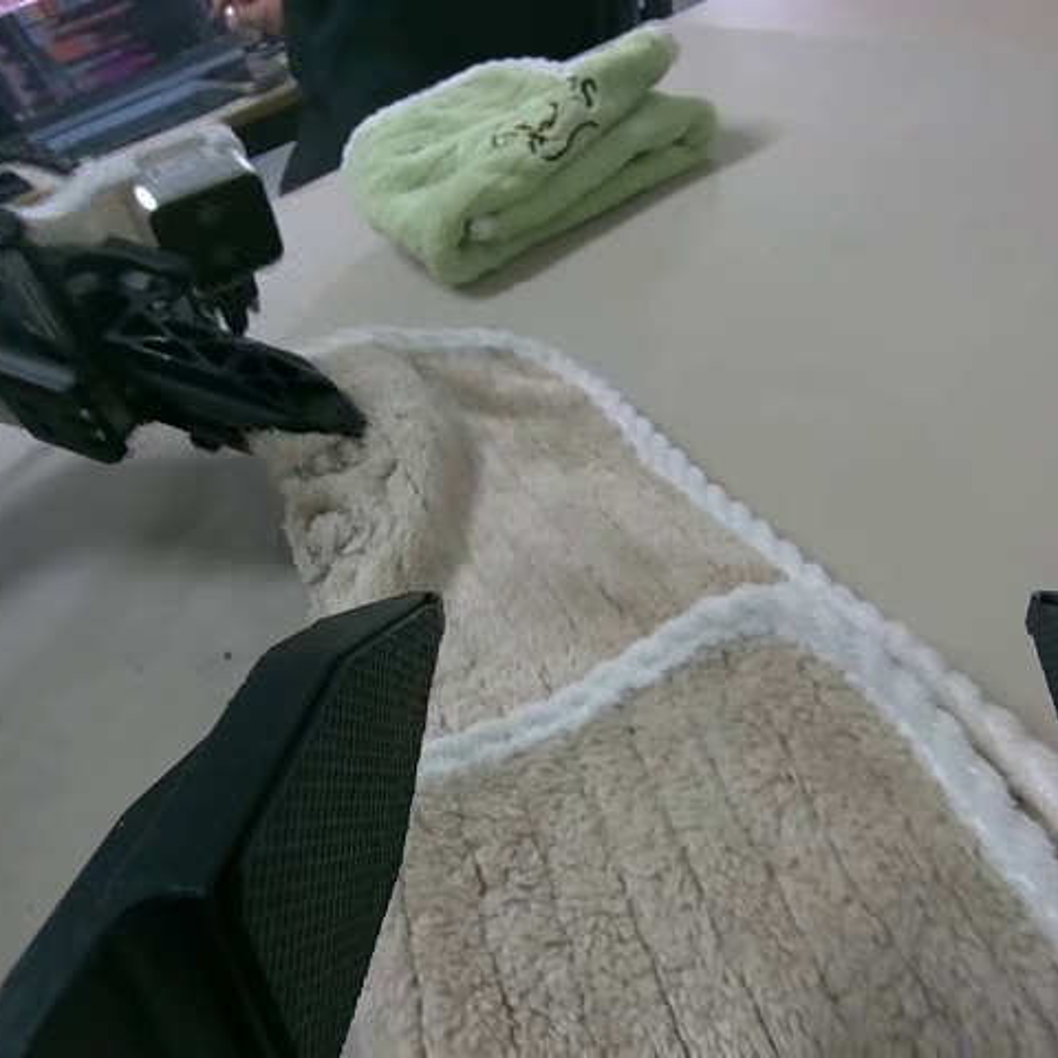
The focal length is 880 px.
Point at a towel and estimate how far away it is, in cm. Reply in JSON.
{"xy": [481, 166], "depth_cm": 37.5}
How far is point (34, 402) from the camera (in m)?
0.254
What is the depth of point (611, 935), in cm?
13.2
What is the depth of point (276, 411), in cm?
25.4
